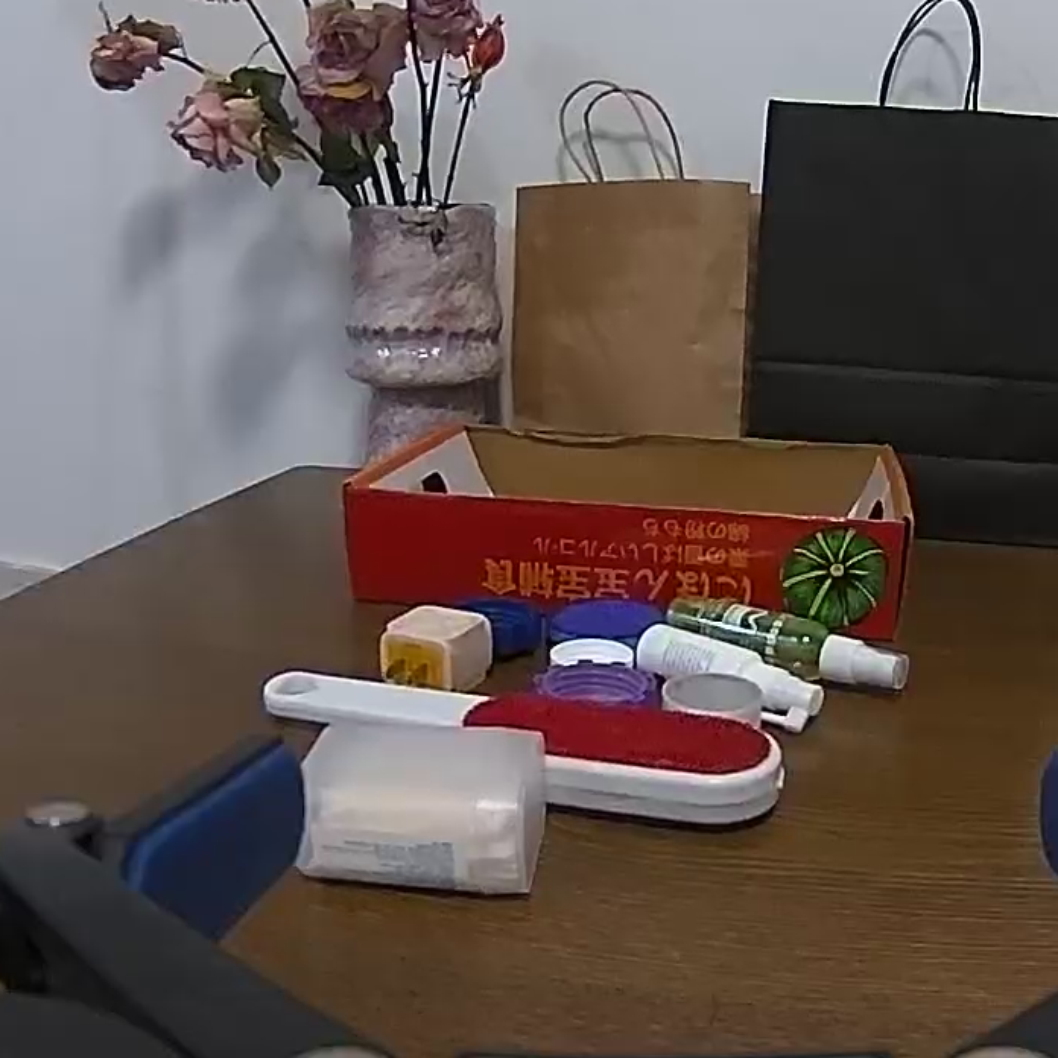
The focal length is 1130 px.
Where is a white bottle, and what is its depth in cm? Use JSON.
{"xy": [669, 648], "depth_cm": 54.9}
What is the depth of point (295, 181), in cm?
102.0
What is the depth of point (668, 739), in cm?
43.7
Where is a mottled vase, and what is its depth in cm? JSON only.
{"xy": [424, 333], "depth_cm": 89.4}
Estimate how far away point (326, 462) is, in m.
1.074
